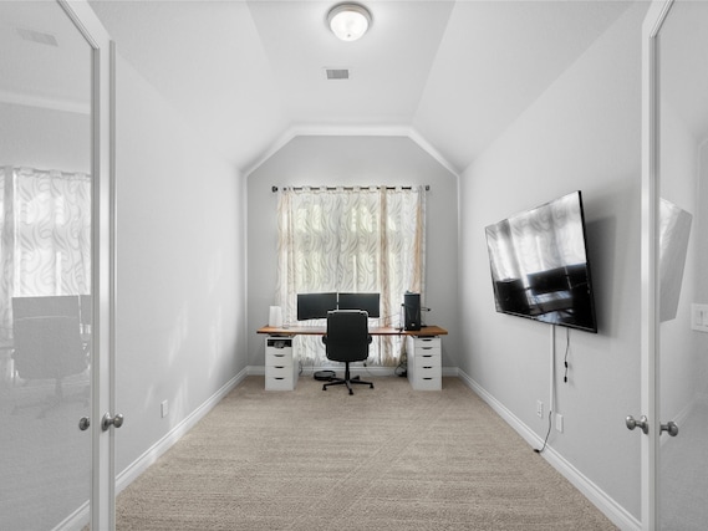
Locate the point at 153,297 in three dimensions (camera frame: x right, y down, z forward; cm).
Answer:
(-139, 22, 268)

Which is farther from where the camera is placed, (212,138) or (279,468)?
(212,138)

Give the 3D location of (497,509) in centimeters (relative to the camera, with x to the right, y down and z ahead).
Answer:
(79, 134, 216)

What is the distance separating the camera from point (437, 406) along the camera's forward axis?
3.90 metres

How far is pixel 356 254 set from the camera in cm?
497

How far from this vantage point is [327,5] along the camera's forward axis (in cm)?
262

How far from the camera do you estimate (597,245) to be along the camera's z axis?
225cm

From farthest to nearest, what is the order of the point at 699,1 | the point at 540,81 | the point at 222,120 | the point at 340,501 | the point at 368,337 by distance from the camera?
the point at 368,337
the point at 222,120
the point at 540,81
the point at 340,501
the point at 699,1

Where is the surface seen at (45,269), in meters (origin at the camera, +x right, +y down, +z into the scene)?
(-0.83, 0.01, 1.04)

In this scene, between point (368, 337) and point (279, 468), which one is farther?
point (368, 337)

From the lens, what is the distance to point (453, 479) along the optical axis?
8.13 feet

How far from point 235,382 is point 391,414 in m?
1.97

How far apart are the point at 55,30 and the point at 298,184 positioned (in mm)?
4063

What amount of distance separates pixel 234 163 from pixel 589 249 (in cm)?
379

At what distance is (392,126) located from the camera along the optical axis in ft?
16.1

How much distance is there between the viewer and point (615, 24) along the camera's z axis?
2044 millimetres

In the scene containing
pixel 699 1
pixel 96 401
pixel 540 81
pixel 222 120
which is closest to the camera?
pixel 699 1

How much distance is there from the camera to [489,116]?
11.3 ft

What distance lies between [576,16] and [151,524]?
3517 mm

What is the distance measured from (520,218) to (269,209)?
126 inches

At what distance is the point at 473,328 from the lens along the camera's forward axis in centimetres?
449

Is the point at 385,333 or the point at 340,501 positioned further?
the point at 385,333

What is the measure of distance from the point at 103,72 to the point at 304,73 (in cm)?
261
